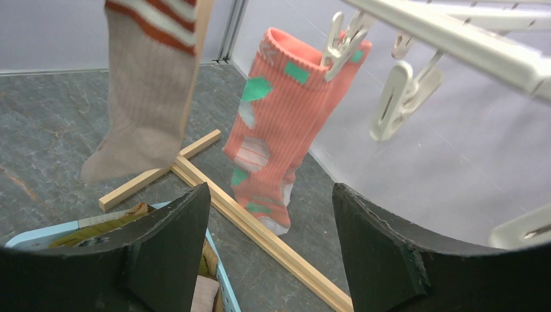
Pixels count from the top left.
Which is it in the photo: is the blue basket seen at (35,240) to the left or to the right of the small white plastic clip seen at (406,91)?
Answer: Left
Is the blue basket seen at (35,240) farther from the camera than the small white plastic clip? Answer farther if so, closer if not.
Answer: Farther
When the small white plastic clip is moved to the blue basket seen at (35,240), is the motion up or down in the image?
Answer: Down
